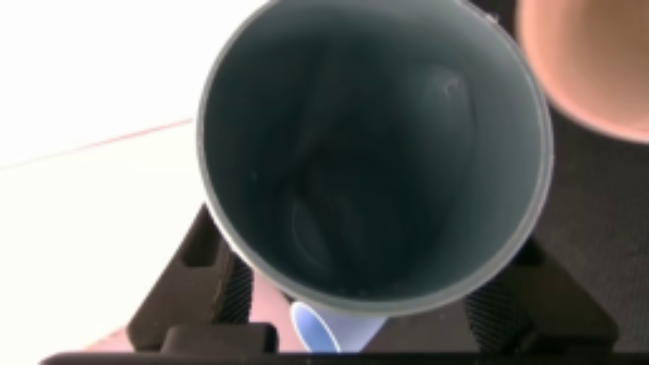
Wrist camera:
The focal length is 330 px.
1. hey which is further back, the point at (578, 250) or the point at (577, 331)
The point at (578, 250).
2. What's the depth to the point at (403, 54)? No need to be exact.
About 4 in.
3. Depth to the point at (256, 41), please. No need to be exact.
About 3 in.
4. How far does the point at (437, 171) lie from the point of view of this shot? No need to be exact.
About 5 in.
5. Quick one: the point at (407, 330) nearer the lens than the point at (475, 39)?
No.
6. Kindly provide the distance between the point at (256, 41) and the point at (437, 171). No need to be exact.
About 3 in.
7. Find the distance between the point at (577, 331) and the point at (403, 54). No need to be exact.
About 3 in.
